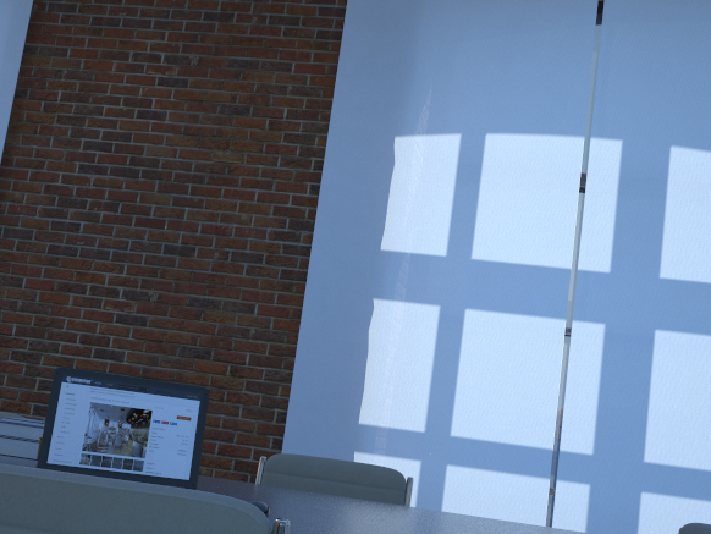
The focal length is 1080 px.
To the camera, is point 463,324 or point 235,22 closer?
point 463,324

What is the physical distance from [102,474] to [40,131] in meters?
3.77

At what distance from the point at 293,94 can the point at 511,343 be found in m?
1.77

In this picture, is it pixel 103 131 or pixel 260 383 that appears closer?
pixel 260 383

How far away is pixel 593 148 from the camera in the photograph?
534 centimetres

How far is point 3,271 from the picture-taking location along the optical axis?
5.94m

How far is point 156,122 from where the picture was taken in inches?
233

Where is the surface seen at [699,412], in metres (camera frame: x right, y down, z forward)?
(1.60, 0.67, 5.03)

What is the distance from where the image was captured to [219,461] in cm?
552

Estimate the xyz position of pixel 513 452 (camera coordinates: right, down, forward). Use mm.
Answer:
(752, 881, 5165)

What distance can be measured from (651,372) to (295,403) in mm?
1736

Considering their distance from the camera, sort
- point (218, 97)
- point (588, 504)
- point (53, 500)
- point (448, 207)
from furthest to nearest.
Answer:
point (218, 97) → point (448, 207) → point (588, 504) → point (53, 500)

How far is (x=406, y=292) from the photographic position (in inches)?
213

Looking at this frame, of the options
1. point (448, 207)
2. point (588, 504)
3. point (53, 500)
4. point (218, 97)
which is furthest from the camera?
point (218, 97)

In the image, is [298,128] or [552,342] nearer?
[552,342]

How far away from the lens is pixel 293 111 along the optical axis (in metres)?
5.77

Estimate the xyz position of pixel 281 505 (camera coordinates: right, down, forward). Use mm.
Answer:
(-200, 644, 2957)

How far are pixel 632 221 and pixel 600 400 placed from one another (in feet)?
2.88

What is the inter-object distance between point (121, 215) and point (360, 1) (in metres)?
1.72

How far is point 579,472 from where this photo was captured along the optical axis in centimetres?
509

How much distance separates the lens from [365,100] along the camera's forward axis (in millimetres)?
5617

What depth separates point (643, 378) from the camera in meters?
5.11

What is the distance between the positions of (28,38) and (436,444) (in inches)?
128
